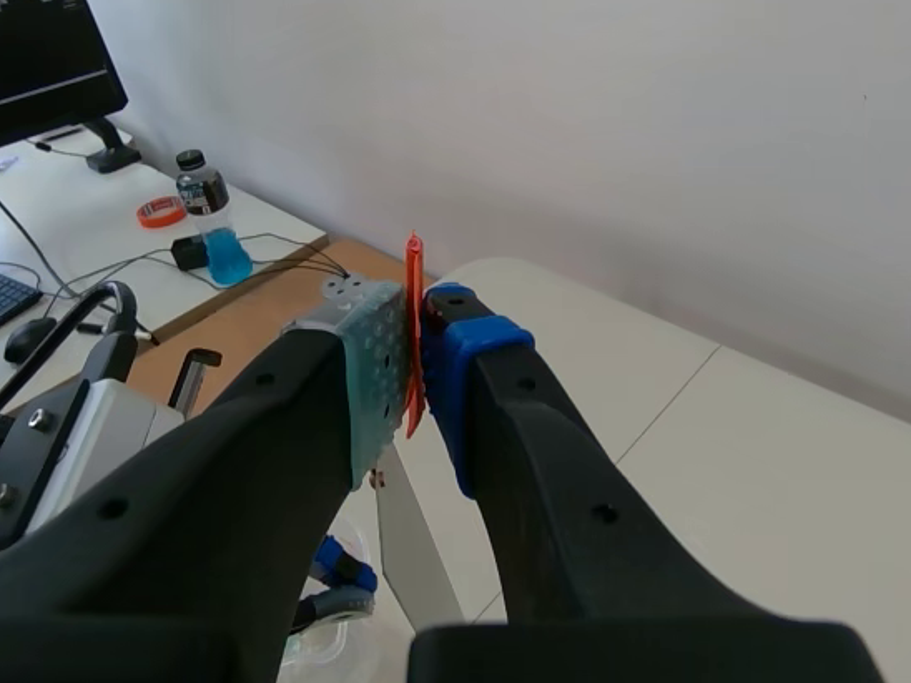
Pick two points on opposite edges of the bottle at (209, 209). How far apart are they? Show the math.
Actual size ≈ 22.6 cm
Edges: (187, 152), (238, 282)
Size in the image = sqrt((238 - 187)^2 + (282 - 152)^2) = 140 px
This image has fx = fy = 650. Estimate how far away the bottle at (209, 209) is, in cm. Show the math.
Distance from the camera = focal length * actual size / size in the image = 650 * 22.6 / 140 = 104.9 cm
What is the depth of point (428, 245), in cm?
103.2
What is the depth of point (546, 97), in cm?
72.9
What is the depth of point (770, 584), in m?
0.399
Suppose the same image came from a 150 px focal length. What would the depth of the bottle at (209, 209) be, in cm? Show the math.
Distance from the camera = focal length * actual size / size in the image = 150 * 22.6 / 140 = 24.2 cm
